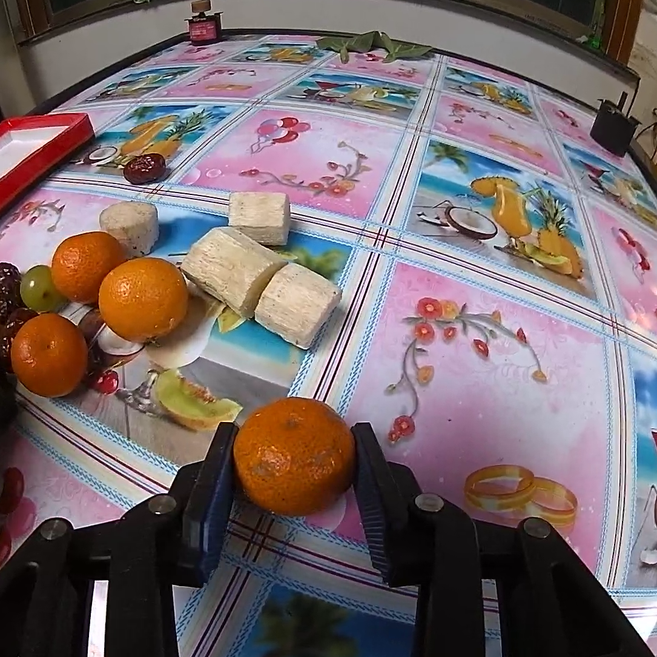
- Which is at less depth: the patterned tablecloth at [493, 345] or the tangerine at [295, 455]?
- The tangerine
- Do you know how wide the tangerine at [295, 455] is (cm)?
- 3.5 centimetres
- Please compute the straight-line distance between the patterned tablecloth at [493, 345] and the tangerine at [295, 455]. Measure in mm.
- 106 millimetres
